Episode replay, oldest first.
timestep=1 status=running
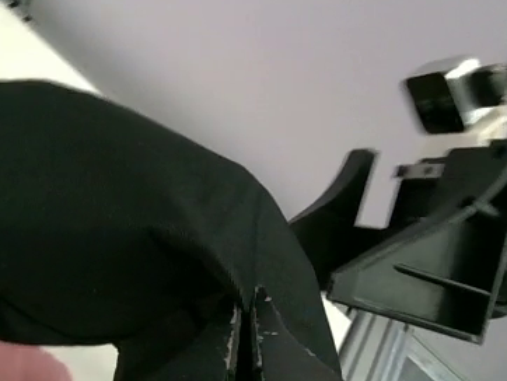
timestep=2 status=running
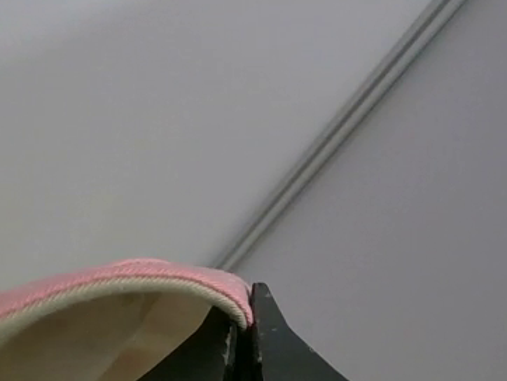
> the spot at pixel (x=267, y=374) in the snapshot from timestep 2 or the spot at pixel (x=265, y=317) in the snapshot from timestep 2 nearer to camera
spot at pixel (x=267, y=374) in the snapshot from timestep 2
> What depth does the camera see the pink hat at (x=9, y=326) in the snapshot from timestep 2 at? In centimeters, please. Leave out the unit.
11.4
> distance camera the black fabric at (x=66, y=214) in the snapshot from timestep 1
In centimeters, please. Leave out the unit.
15.8
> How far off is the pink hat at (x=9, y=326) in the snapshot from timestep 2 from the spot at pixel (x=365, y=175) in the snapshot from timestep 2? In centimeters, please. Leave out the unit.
73.8
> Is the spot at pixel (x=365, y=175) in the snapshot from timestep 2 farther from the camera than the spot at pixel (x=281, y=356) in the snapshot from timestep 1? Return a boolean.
True
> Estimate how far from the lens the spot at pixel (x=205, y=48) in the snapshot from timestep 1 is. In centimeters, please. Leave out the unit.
80.4
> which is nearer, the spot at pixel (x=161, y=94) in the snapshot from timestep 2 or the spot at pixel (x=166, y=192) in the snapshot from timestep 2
spot at pixel (x=161, y=94) in the snapshot from timestep 2
